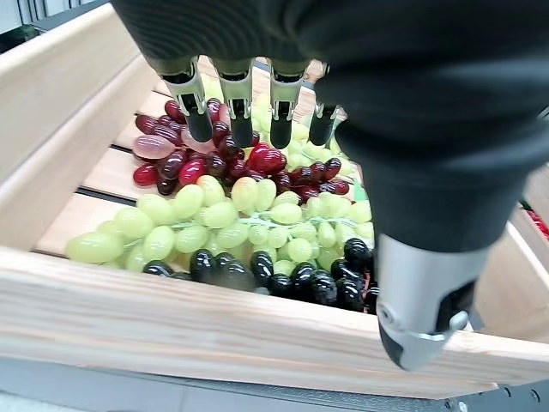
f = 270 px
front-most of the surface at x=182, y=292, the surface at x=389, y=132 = the surface at x=389, y=132
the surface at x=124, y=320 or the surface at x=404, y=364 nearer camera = the surface at x=404, y=364
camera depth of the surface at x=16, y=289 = 93 mm
